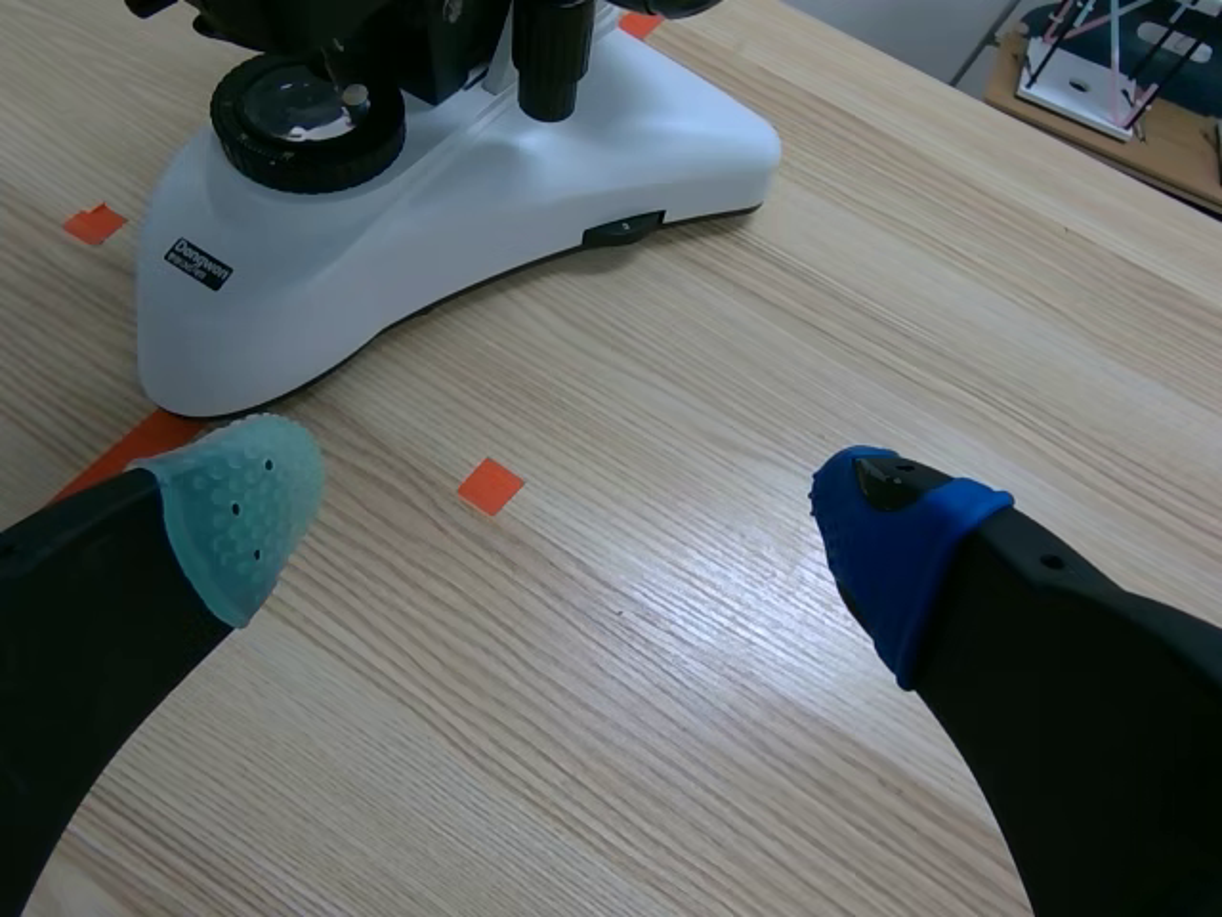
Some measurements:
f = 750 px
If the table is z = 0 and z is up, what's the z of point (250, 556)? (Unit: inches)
6.5 inches.
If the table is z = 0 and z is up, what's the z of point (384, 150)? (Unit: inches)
3.3 inches.
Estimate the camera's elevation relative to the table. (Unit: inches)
10.7 inches.
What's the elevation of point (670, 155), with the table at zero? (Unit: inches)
1.8 inches.
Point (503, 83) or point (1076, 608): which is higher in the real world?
Point (1076, 608).
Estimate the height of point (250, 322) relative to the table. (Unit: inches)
2.0 inches.
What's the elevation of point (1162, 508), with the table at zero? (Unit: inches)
0.0 inches.
